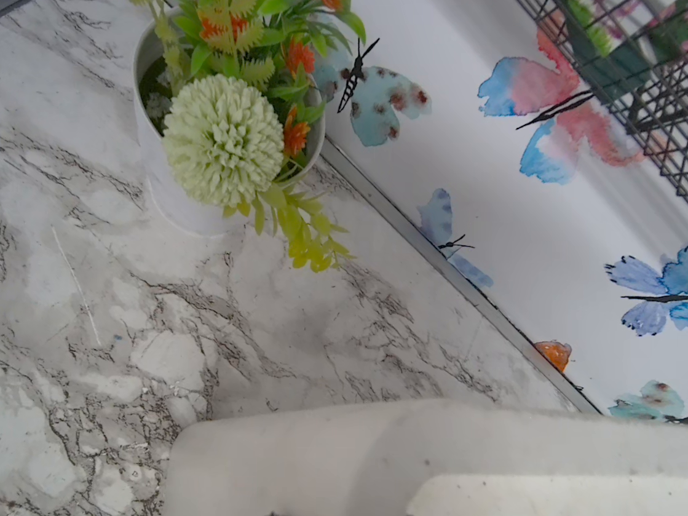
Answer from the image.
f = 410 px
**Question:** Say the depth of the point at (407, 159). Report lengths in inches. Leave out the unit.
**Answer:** 18.1

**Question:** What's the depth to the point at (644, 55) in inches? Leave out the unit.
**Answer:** 7.1

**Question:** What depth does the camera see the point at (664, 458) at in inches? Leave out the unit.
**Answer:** 4.8

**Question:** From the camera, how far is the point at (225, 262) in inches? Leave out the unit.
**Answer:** 14.3

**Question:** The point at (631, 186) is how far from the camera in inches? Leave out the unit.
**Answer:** 14.9

